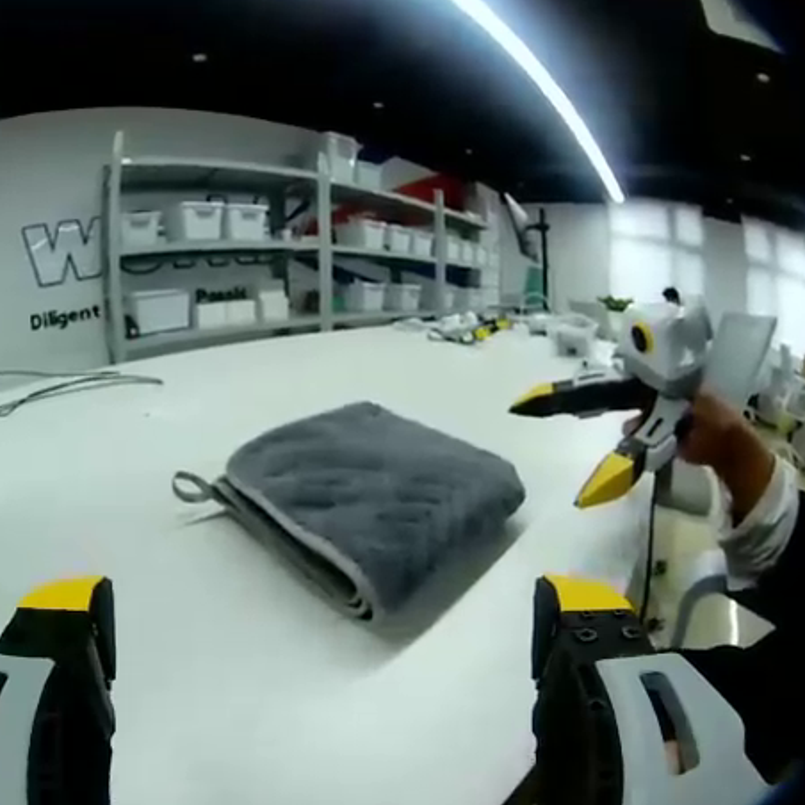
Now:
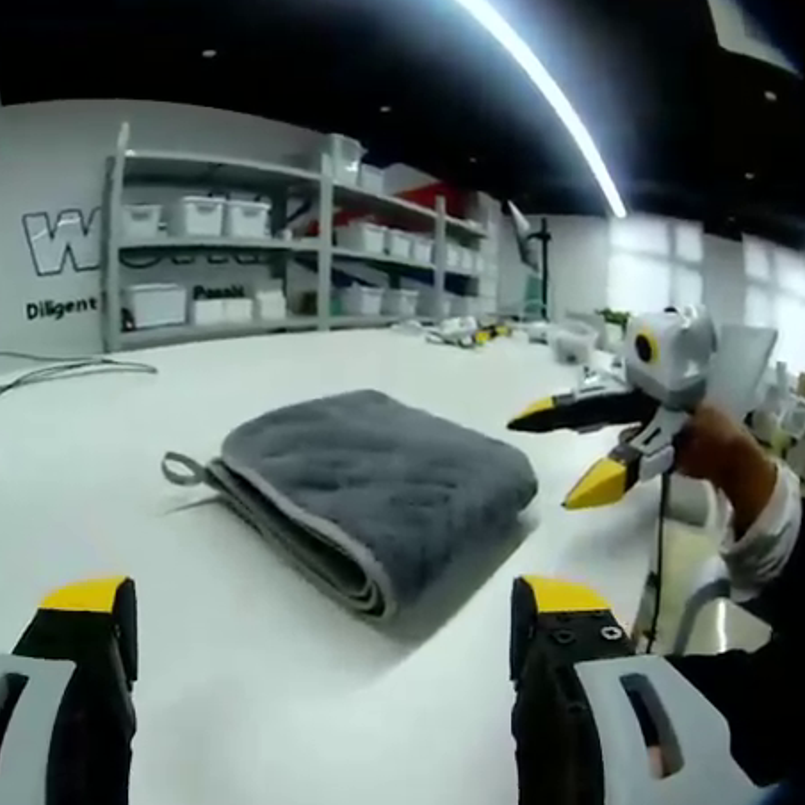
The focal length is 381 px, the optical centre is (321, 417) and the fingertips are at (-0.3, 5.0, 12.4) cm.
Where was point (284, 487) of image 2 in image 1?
[283, 505]
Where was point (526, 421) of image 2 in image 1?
[527, 405]
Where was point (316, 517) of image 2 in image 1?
[311, 534]
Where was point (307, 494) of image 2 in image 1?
[304, 512]
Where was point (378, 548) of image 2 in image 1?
[365, 562]
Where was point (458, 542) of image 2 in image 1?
[441, 552]
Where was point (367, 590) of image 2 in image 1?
[358, 598]
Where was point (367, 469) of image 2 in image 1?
[358, 487]
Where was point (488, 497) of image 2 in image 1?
[470, 510]
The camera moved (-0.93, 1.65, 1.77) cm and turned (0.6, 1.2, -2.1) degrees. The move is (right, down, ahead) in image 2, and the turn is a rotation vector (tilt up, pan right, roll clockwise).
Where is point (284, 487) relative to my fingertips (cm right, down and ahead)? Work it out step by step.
In image 1: (283, 505)
Lens distortion: too large to triangulate
Depth ≈ 20.6 cm
Right of the camera = (x − centre x) × depth / focal length = (284 − 321) × 20.6 / 381 = -2.0 cm
Down from the camera = (y − centre y) × depth / focal length = (487 − 417) × 20.6 / 381 = 3.8 cm
Offset = (right, down, depth) − fingertips = (-2.0, 3.8, 20.6) − (-0.3, 5.0, 12.4) = (-1.7, -1.2, 8.2) cm
Is that point where the fingertips would close? no
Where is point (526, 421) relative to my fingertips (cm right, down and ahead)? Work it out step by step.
In image 1: (527, 405)
Lens distortion: too large to triangulate
Depth ≈ 30.3 cm
Right of the camera ≈ 18.2 cm
Down from the camera ≈ 0.3 cm
Offset = (right, down, depth) − fingertips = (18.2, 0.3, 30.3) − (-0.3, 5.0, 12.4) = (18.5, -4.7, 17.9) cm
Is that point where the fingertips would close? no
